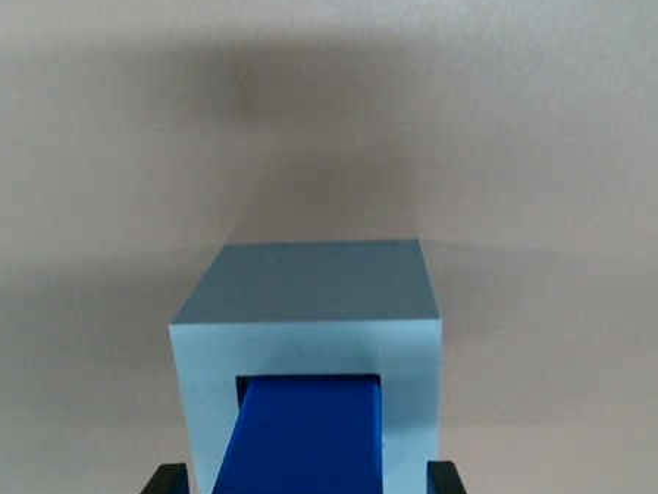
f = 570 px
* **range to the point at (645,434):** 28.2 centimeters
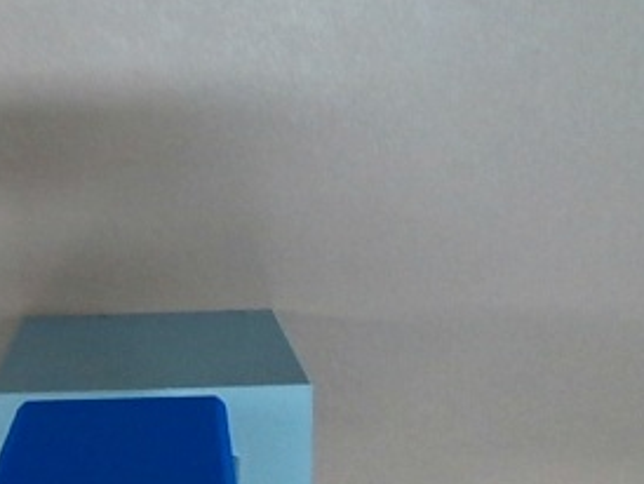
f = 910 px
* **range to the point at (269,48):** 31.0 centimeters
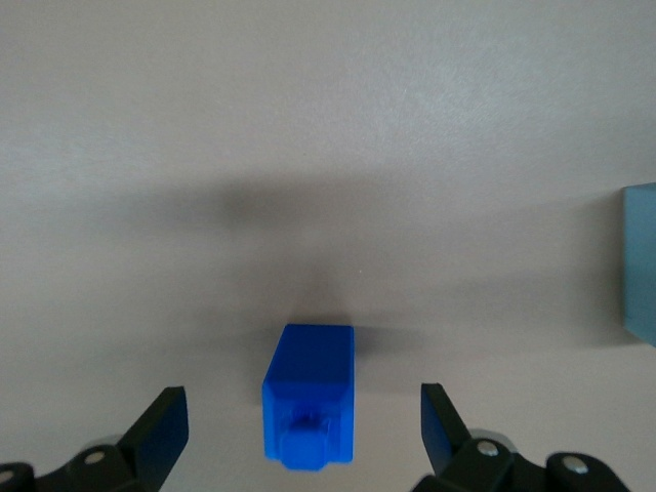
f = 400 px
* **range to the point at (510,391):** 25.9 centimeters
